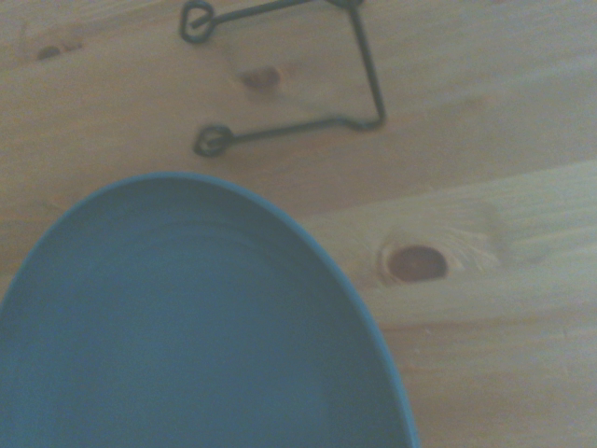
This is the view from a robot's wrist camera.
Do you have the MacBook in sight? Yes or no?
No

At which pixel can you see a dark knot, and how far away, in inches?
column 416, row 262, 12 in

